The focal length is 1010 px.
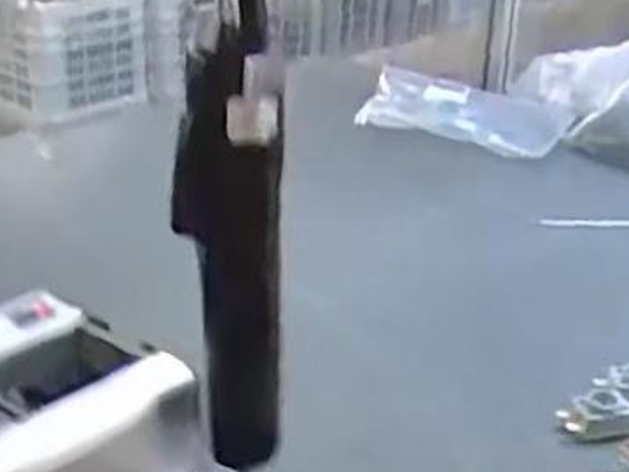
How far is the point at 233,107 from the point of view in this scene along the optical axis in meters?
0.383

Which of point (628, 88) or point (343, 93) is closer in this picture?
point (343, 93)

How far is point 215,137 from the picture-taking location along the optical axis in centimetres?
39.2

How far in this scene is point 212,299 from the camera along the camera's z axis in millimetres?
439

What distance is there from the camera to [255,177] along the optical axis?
402 millimetres

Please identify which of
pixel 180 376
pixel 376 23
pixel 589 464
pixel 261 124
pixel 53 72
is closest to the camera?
pixel 261 124

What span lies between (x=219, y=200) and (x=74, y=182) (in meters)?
0.679

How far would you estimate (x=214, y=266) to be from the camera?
0.432 meters

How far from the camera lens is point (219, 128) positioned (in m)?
0.389

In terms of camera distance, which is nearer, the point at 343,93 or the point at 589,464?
the point at 589,464

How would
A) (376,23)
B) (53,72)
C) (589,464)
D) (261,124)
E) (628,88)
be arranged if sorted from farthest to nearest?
(376,23) → (53,72) → (628,88) → (589,464) → (261,124)

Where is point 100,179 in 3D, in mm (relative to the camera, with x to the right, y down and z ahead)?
(-215, -57, 1025)

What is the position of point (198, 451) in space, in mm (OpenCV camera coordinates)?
(-57, 105, 494)

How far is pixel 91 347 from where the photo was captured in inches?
20.12

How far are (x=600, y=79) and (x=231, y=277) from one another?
2.989ft

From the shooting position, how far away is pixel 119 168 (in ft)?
3.298

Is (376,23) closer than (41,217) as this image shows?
No

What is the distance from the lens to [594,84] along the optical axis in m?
1.226

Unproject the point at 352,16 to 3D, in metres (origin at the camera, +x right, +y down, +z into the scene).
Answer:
(0.086, -0.501, 2.311)

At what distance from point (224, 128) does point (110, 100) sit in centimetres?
190.2

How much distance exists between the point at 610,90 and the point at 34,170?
0.680 m

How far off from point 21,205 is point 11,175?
4.5 cm

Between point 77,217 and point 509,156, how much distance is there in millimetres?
463
